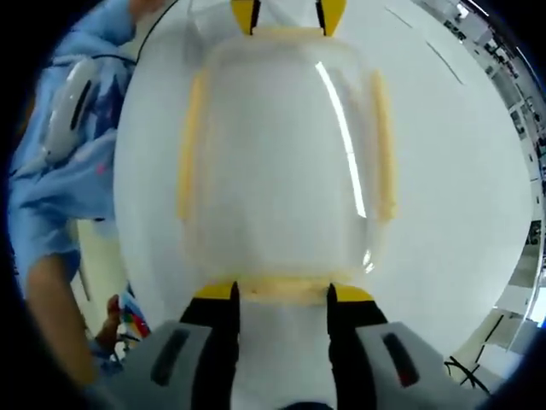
1. Work out how far the spot at [340, 300] is from the camera's viewpoint. Give it in cm. Digits only.
8.0
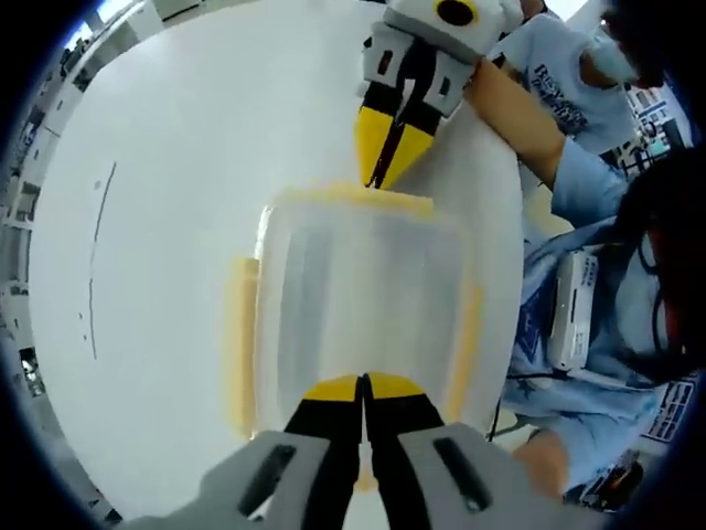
2. Work out how far the spot at [409, 129] is from the camera's viewpoint. Give it in cm. Digits only.
11.9
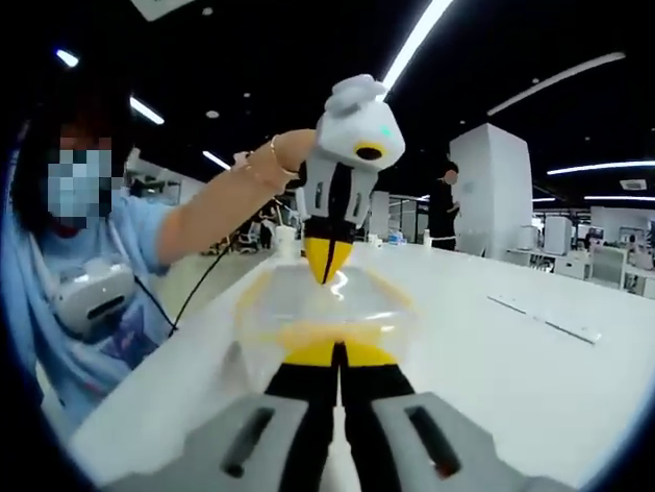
3. Work out how far the spot at [174, 239] is from the camera's viewpoint. Give it in cm. Digits only.
28.6
